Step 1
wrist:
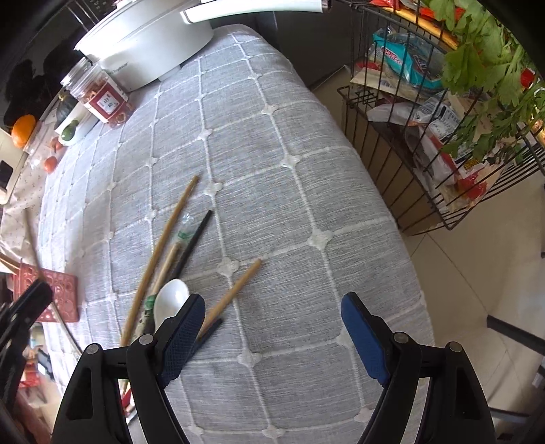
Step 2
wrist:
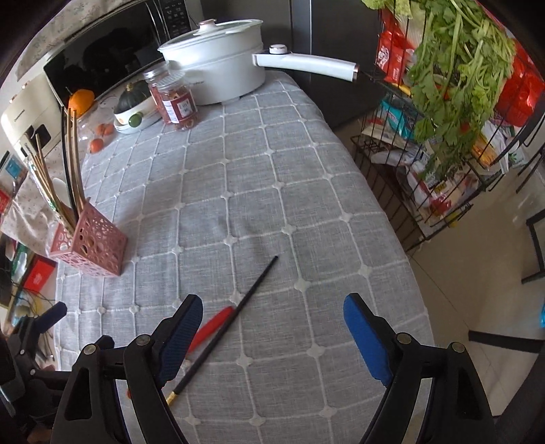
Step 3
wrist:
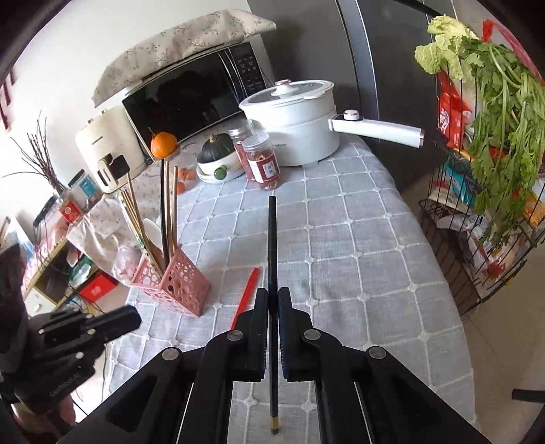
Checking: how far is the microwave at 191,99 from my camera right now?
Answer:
about 51.6cm
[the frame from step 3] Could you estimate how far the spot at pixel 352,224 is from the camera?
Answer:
about 34.1cm
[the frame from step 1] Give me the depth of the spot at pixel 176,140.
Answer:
about 20.0cm
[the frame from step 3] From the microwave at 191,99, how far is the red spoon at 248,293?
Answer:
about 60.6cm
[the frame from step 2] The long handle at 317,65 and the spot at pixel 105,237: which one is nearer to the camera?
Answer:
the spot at pixel 105,237
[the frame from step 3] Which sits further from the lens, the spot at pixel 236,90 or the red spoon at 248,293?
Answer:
the spot at pixel 236,90
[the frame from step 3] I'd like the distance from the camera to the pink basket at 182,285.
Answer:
about 28.1cm
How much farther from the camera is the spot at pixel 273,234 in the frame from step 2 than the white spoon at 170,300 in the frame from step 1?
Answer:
10.0cm
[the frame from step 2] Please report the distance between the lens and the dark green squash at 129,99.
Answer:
about 31.9cm
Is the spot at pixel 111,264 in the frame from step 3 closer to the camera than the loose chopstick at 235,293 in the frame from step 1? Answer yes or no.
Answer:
no
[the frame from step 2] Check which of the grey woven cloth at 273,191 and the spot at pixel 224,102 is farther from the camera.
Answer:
the spot at pixel 224,102
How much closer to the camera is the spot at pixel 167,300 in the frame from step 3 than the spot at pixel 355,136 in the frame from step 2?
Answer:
18.0cm
